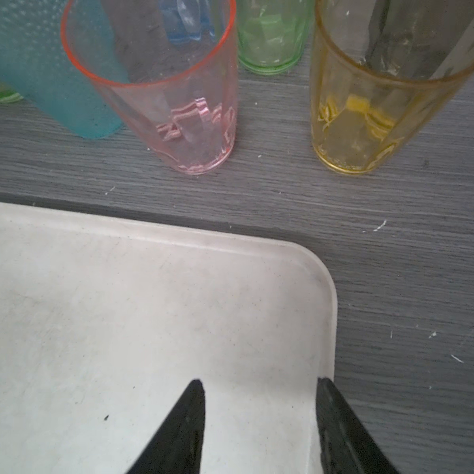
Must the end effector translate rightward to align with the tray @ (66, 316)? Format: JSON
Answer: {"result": false}
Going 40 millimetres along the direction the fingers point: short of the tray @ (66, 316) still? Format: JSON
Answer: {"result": true}
